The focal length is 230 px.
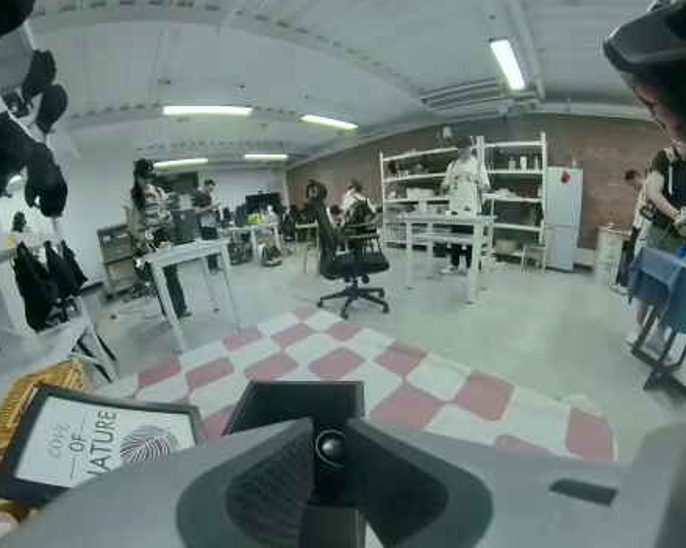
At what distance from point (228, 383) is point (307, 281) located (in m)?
2.74

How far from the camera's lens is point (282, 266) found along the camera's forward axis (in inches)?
157.50

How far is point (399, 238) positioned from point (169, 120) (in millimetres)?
4809

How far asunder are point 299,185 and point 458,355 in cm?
611.1

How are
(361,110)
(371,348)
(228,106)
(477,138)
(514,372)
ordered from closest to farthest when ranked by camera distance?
(371,348), (514,372), (228,106), (477,138), (361,110)

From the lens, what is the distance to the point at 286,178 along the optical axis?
6.30 meters

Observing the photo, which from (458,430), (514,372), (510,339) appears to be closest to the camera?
(458,430)

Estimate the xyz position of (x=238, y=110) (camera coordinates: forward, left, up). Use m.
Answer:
(2.799, 1.384, 2.323)

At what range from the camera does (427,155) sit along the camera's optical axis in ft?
13.49

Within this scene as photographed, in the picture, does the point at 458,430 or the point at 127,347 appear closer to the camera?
the point at 458,430

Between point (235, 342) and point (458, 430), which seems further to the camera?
point (235, 342)

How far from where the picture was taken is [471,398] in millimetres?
266

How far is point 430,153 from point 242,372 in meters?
4.67

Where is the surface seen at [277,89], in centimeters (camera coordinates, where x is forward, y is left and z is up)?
(313.5, 94.1, 288.1)

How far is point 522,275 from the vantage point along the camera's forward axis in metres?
2.85

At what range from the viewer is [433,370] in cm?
33.0

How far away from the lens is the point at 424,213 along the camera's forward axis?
2457mm

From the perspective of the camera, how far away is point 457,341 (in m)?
1.53

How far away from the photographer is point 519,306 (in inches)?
77.61

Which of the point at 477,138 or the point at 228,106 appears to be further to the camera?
the point at 477,138

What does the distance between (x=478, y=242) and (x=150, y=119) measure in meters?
4.52

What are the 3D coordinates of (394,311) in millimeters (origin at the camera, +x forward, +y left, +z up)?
(2037, -458, -324)

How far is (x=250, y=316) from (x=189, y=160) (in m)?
4.57
